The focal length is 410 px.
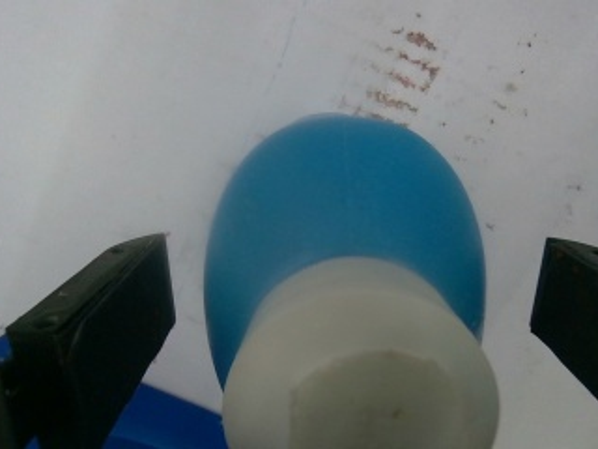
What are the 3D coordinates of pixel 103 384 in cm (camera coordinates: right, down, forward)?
(-3.3, 2.7, 7.0)

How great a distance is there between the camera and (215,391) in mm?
273

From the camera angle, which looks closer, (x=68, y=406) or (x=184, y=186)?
(x=68, y=406)

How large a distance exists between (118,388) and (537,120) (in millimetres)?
250

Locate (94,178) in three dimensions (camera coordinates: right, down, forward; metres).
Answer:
(-0.119, -0.027, 0.238)

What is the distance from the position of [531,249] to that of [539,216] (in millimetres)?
22

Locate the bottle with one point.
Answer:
(354,244)

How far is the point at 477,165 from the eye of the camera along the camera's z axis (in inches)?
9.37

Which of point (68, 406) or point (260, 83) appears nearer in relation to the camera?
point (68, 406)

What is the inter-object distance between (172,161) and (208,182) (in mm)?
23

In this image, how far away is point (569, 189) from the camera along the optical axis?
24.2cm

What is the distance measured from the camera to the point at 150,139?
0.764 ft

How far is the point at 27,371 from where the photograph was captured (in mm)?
61

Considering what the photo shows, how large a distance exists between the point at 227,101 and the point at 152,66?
4.4 cm

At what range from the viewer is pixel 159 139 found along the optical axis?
0.764 feet

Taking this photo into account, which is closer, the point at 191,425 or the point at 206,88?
the point at 206,88

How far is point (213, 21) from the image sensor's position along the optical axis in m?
0.22

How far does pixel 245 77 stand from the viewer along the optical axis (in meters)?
0.23
